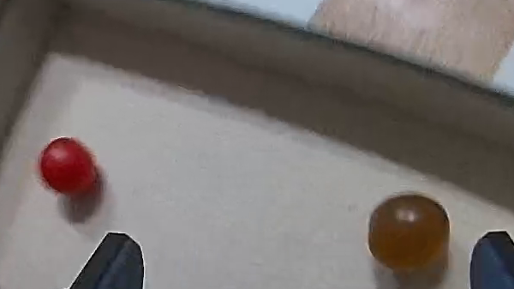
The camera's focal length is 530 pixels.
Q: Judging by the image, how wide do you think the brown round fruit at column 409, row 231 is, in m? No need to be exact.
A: ~0.02 m
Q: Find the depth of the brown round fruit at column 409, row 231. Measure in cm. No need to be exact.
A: ~14 cm
